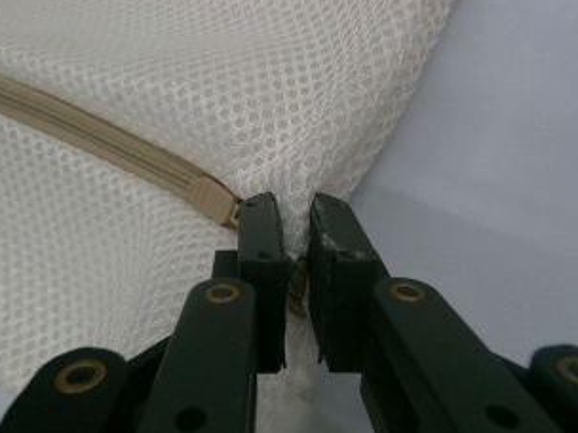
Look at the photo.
Q: I need to know which is nearer the camera, the spot at pixel (219, 217) or the spot at pixel (373, 280).
A: The spot at pixel (373, 280)
Q: Give the 3D distance separating the spot at pixel (181, 71) and the spot at pixel (219, 217). Report lengths in cm.
A: About 4.6 centimetres
Q: how far away is the spot at pixel (550, 21) from the camera in this shot
Report lengths in cm.
A: About 14.2 centimetres
Q: Find the distance between the spot at pixel (29, 122) and the camera. Report lengths in cm.
A: About 13.7 centimetres
Q: What's the camera depth reading for the spot at pixel (181, 71)? Report lengths in cm.
A: About 11.9 centimetres
Q: Along the viewing direction, how far away is the spot at pixel (116, 137)? Report lengths in cm.
A: About 12.5 centimetres
Q: What distance separates the spot at pixel (565, 321) from the camera? Report lengths in cm.
A: About 12.1 centimetres
Q: Straight-line distance, the spot at pixel (565, 321) to the spot at pixel (373, 280)? Report lengths in cm.
A: About 8.0 centimetres
